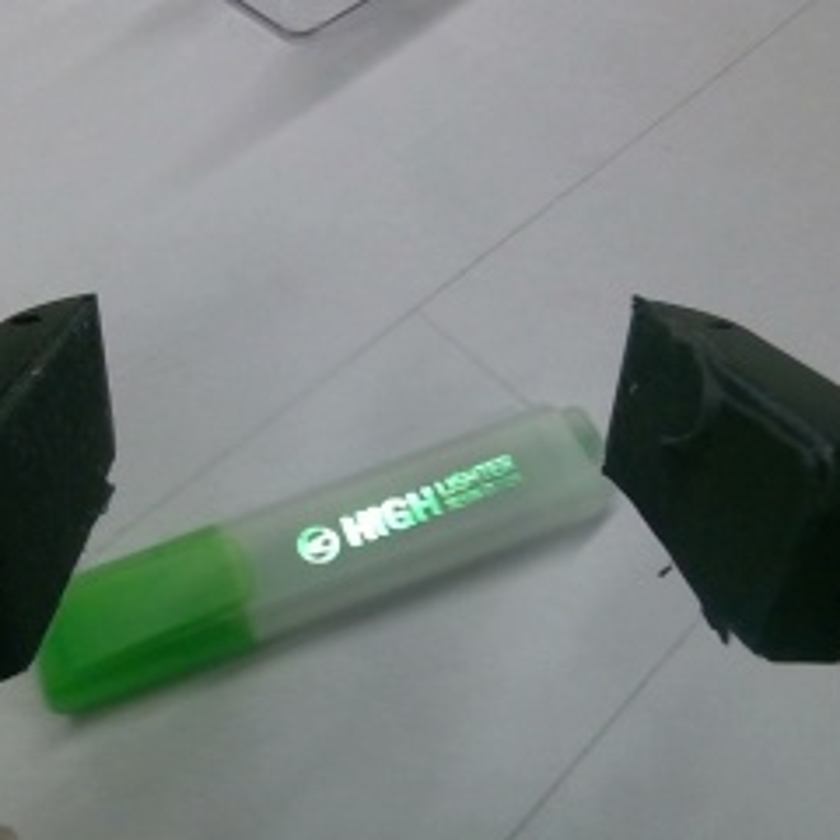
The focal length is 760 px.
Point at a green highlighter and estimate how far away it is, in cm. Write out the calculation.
Position in the image: (169, 610)
Endpoints: (297, 497), (341, 612)
Size in pixels = sqrt((341 - 297)^2 + (612 - 497)^2) = 123 px
Physical size ≈ 2.4 cm
Depth = focal length * physical size / size in pixels = 760 * 2.4 / 123 = 14.8 cm
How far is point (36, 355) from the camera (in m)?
0.088
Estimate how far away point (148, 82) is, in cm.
23.3
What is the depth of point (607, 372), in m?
0.179
